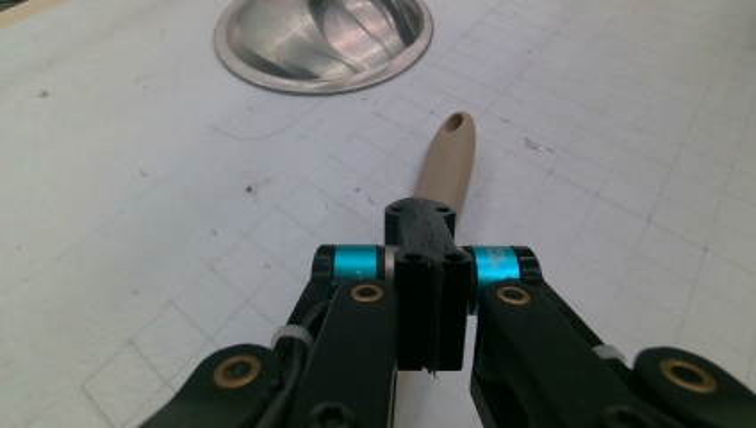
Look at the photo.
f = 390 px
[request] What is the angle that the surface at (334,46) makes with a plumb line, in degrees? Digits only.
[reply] 84
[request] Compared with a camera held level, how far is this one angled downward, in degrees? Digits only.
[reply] 56
